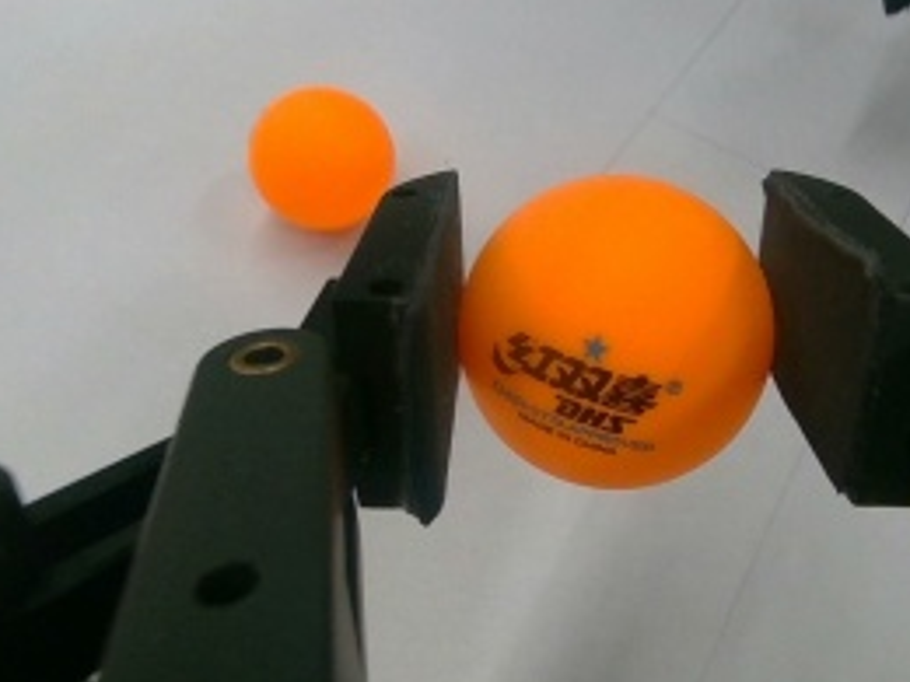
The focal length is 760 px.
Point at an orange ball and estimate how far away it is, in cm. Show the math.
Position in the image: (320, 141)
Edges: (250, 159), (393, 159)
Span in the image = 393 − 250 = 143 px
True span ≈ 3.8 cm
Distance = focal length × true span ÷ span in the image = 760 × 3.8 ÷ 143 = 20.2 cm
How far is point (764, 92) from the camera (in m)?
0.281
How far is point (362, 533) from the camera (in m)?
0.179
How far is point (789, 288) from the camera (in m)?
0.105
